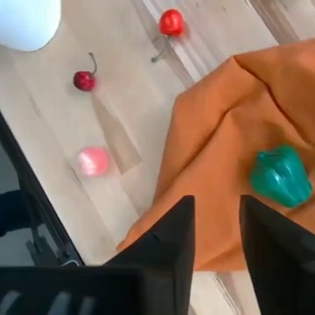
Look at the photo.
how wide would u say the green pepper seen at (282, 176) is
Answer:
4.7 cm
